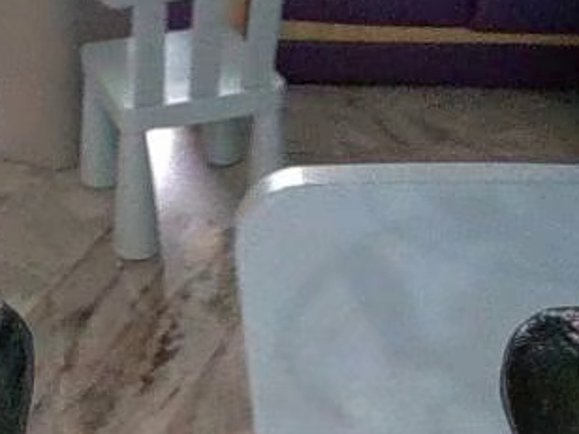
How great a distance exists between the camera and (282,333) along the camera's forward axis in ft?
1.306

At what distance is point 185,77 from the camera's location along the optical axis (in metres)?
1.219

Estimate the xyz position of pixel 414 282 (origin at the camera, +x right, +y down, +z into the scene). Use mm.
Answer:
(63, 34, 391)

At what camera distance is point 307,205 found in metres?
0.376

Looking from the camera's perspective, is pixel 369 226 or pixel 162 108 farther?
pixel 162 108

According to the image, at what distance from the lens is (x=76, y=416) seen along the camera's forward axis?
1.021m

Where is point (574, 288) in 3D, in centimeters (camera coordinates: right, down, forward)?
(14.2, 3.7, 39.6)

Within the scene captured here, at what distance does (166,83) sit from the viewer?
1.213 m

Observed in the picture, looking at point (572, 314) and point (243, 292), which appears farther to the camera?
point (243, 292)

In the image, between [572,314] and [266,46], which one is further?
[266,46]

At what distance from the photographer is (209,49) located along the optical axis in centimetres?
115.5

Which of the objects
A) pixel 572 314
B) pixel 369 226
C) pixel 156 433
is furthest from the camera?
pixel 156 433

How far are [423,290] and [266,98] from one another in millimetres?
886

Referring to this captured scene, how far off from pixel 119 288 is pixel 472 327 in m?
0.918

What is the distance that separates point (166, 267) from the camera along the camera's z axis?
129.1 centimetres

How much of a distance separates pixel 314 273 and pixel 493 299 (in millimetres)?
92

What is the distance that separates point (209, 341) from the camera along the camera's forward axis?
1155 millimetres

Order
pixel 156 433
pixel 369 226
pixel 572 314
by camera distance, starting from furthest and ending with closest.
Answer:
pixel 156 433
pixel 369 226
pixel 572 314

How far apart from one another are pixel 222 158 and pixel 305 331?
1.162 m

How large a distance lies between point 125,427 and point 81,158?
627 mm

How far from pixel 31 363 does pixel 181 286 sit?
1165mm

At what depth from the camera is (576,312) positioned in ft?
0.324

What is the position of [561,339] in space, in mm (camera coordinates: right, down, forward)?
(33, 15, 95)
